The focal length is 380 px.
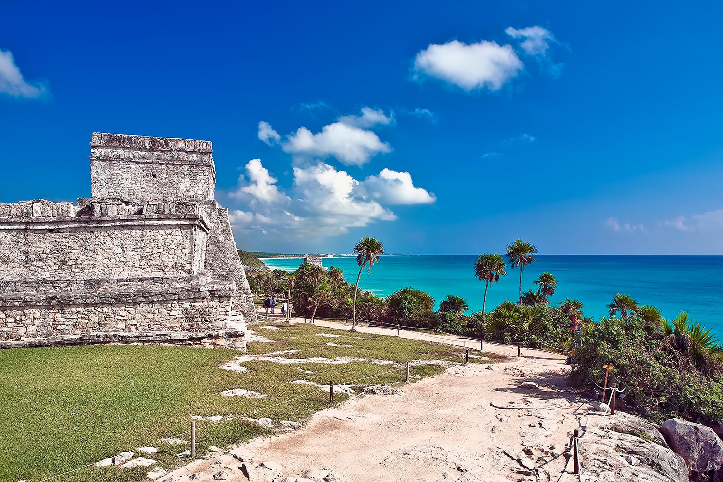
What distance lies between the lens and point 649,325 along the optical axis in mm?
10867

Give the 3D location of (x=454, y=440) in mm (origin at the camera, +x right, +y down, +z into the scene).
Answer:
(1706, 3651, 6910)

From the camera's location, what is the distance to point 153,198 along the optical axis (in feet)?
59.7

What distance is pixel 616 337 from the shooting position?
32.6ft

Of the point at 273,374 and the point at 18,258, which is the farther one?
the point at 18,258

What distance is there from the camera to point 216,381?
881 cm

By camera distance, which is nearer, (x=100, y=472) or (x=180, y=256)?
(x=100, y=472)

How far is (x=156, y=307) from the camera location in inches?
443

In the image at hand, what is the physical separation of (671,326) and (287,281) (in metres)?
23.8

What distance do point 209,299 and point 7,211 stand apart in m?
7.74

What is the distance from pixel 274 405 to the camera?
25.0 feet

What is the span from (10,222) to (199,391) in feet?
33.1

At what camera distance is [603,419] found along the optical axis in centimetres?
816

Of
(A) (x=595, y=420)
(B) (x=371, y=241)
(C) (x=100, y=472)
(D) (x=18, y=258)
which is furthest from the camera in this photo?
(B) (x=371, y=241)

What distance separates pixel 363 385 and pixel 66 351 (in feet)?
25.9

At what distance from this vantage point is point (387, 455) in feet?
20.4

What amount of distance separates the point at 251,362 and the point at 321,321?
598 inches

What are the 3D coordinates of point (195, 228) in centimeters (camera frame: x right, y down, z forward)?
(-625, -48, 1427)

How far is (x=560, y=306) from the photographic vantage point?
2211cm

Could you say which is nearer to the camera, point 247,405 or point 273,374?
point 247,405

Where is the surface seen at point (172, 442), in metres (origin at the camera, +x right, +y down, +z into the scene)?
(-2.93, 3.12, 5.88)

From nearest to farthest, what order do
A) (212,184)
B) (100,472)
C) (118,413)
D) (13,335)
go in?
1. (100,472)
2. (118,413)
3. (13,335)
4. (212,184)

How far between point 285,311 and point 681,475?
20.2m
